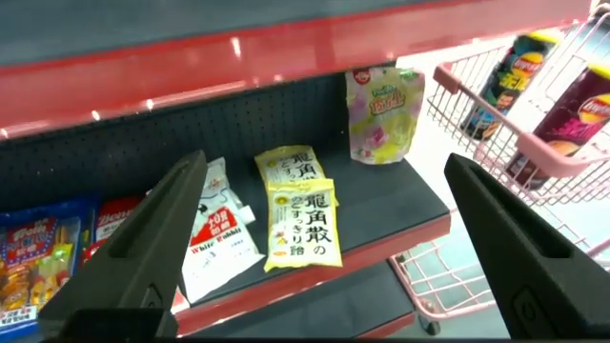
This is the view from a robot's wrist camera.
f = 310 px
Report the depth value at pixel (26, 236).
About 53.6 cm.
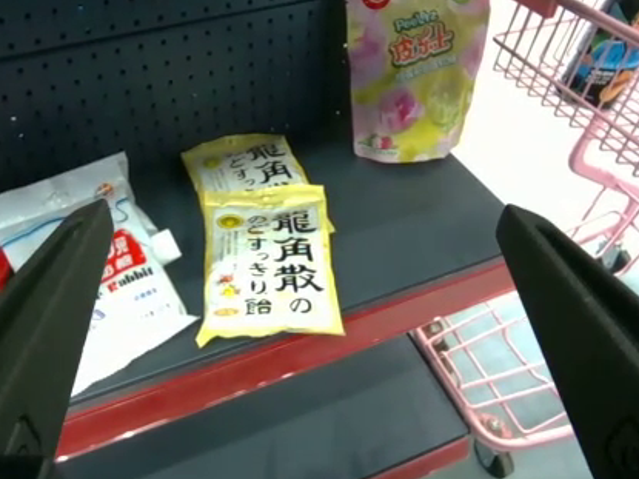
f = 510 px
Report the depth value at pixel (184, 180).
About 59.1 cm.
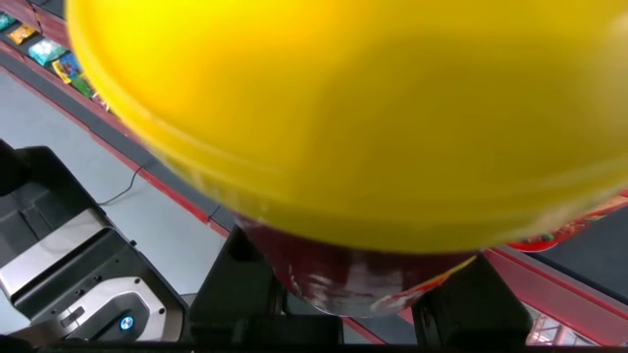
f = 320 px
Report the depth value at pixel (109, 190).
About 144.3 cm.
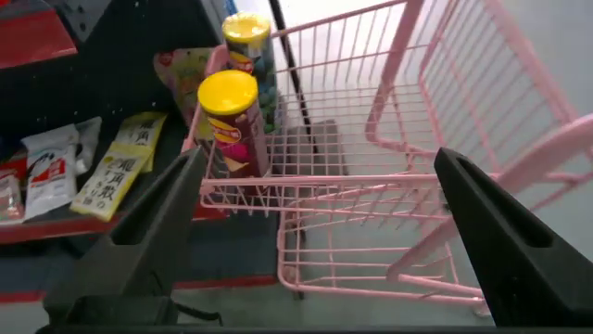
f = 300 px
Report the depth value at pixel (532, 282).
About 7.1 cm.
